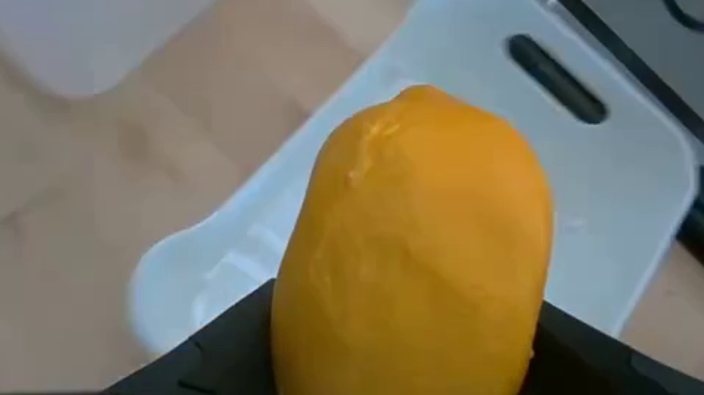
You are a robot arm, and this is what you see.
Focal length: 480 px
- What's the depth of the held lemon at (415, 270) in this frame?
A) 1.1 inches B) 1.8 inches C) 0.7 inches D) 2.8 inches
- D
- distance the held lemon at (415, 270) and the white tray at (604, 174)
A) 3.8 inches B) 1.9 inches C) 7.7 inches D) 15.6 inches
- C
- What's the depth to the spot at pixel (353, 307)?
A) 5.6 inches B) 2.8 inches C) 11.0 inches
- B
